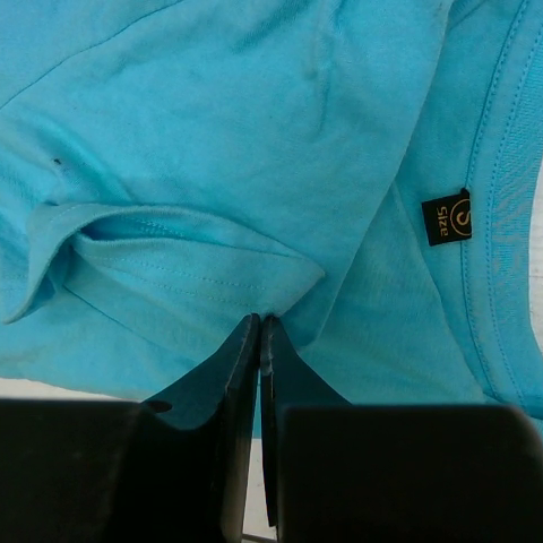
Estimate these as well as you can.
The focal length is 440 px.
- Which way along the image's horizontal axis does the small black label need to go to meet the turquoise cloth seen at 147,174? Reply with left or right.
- Left.
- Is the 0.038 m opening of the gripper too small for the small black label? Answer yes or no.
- No.
